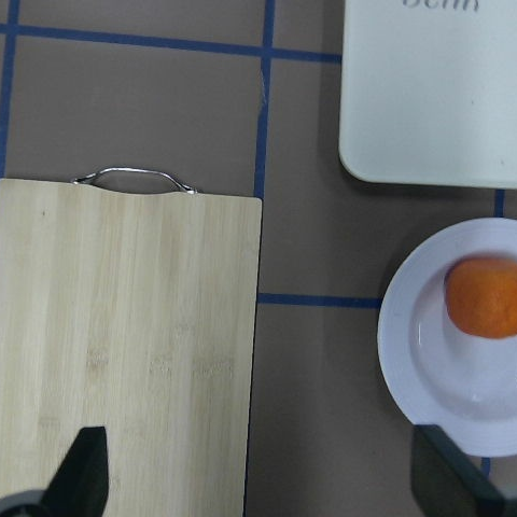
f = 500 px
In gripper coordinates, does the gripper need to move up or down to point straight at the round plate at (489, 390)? Move the gripper down.
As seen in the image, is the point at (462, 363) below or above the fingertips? The point at (462, 363) appears above the fingertips in the image.
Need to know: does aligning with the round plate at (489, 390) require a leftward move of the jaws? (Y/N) N
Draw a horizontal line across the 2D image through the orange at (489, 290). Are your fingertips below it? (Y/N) Y.
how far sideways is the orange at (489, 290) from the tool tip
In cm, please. Roughly 22.2 centimetres right for the orange at (489, 290).
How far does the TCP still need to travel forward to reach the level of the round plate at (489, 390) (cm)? Approx. 30.1 centimetres.
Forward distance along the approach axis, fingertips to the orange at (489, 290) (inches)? 10.5 inches in the pointing direction.
